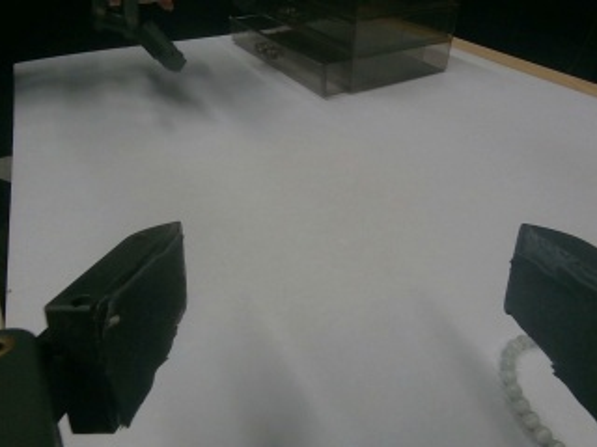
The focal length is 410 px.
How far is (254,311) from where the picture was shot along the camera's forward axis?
0.640ft

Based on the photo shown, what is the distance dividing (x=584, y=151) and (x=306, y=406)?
291mm

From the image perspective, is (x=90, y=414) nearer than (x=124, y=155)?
Yes

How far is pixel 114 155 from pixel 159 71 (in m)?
0.187

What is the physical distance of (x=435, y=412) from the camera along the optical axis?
0.155m

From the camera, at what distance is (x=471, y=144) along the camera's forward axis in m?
0.317

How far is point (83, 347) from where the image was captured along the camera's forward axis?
62 millimetres

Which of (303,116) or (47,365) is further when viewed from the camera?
(303,116)

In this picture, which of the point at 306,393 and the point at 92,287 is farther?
the point at 306,393

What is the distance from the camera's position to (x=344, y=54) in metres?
0.387

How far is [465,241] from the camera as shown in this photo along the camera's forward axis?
23.1 centimetres

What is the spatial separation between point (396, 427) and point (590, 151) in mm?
276

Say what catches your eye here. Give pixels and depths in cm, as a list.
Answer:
- box (349,38): 37.2 cm
- beads (513,382): 16.3 cm

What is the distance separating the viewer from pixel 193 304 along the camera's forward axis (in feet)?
0.655

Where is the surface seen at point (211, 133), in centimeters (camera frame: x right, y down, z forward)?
(-7.2, -7.6, 33.9)

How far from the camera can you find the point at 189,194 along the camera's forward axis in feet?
0.892

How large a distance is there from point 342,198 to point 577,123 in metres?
0.235

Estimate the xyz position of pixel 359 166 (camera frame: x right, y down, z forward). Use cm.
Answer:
(4.4, -4.1, 29.4)
